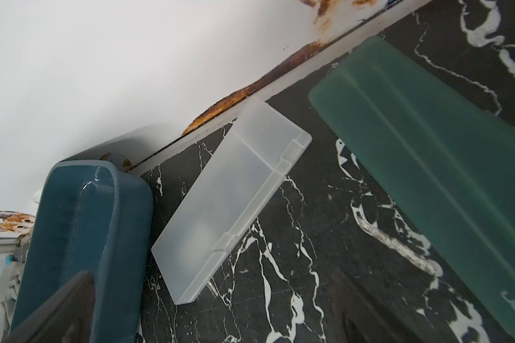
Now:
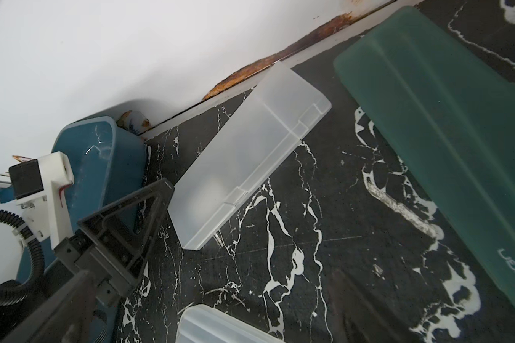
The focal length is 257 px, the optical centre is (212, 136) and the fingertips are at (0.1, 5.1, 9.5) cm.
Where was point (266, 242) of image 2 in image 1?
[262, 289]
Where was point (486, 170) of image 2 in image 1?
[475, 204]
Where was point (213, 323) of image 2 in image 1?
out of view
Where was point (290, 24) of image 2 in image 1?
[261, 57]
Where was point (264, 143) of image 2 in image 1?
[249, 182]
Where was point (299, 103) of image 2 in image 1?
[279, 140]
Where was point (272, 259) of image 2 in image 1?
[270, 307]
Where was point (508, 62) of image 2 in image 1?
[478, 85]
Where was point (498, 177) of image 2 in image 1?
[488, 210]
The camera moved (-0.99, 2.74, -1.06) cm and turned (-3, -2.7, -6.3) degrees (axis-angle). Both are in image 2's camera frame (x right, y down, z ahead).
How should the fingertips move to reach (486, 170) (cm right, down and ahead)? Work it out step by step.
Same point in image 1: (475, 204)
Lens distortion: small
Without the rotation = (475, 204) rotated by (3, 2.7, 6.3) degrees = (488, 223)
Parallax in y = 223 - 170 = 53 px
Pixels from centre = 223 - 136 = 87 px
Depth = (focal length · move down - pixels from centre · move ahead) / parallax = (257 · 2.74 - 87 · (-1.06)) / 53 = (704.18 - (-92.22)) / 53 = 796.4 / 53 = 15.0 cm
Right of the camera = (x - centre x) · depth / focal length = (486 - 212) · 15.0 / 257 = 16.0 cm
Down from the camera = (y - centre y) · depth / focal length = (170 - 136) · 15.0 / 257 = 2.0 cm
Offset = (right, down, depth) - fingertips = (16.0, 2.0, 15.0) - (0.1, 5.1, 9.5) = (15.9, -3.1, 5.5) cm
Between the fingers? no
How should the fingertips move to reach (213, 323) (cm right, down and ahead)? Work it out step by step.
Same point in image 1: out of view, so can't triangulate
Estimated depth ≈ 25.7 cm
Right of the camera ≈ 0.1 cm
Down from the camera ≈ 17.5 cm
Offset = (right, down, depth) - fingertips = (0.1, 17.5, 25.7) - (0.1, 5.1, 9.5) = (0.0, 12.4, 16.2) cm
Between the fingers? no
